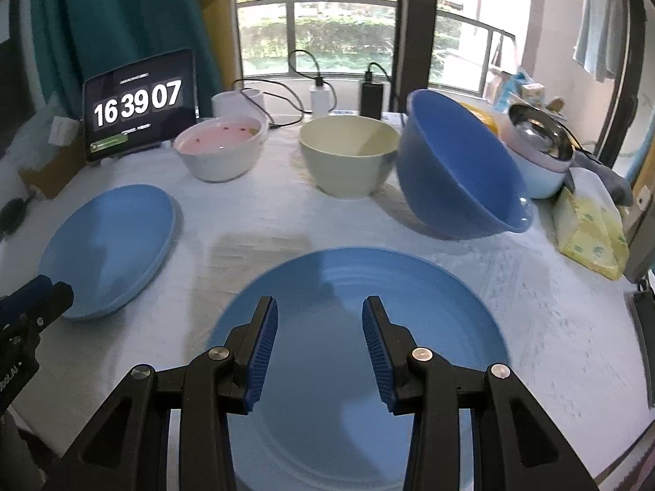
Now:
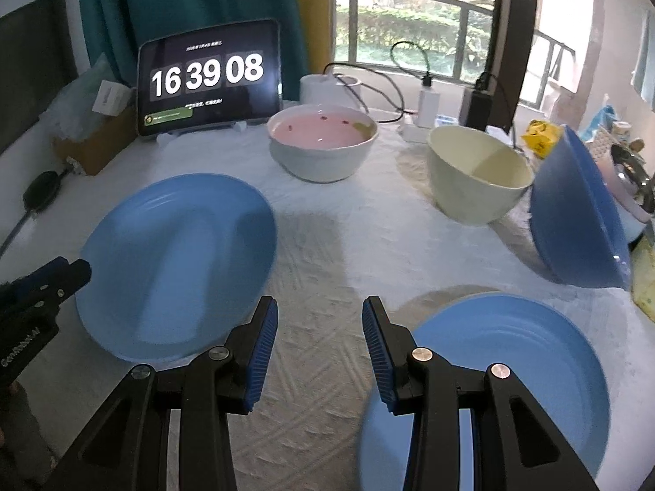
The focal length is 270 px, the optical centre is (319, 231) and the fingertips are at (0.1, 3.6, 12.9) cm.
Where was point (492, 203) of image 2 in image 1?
[357, 174]
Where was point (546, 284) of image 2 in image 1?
[430, 242]
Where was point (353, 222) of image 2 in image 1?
[239, 209]
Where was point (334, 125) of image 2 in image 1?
[234, 133]
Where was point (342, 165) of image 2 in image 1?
[231, 164]
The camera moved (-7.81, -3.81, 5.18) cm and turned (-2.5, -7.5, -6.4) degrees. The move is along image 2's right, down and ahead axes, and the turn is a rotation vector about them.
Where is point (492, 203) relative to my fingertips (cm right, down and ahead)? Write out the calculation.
Same point in image 1: (357, 174)
Lens distortion: too large to triangulate
Depth by eye ≈ 20.5 cm
Right of the camera ≈ 15.5 cm
Down from the camera ≈ -2.5 cm
From the fingertips = (right, down, depth) - fingertips = (15.5, -2.5, 20.5) - (0.1, 3.6, 12.9) = (15.4, -6.1, 7.6) cm
Between the fingers? no
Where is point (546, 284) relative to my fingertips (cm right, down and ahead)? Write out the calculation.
Same point in image 1: (430, 242)
Lens distortion: too large to triangulate
Depth by eye ≈ 19.0 cm
Right of the camera ≈ 22.2 cm
Down from the camera ≈ 5.2 cm
From the fingertips = (right, down, depth) - fingertips = (22.2, 5.2, 19.0) - (0.1, 3.6, 12.9) = (22.1, 1.6, 6.1) cm
Between the fingers? no
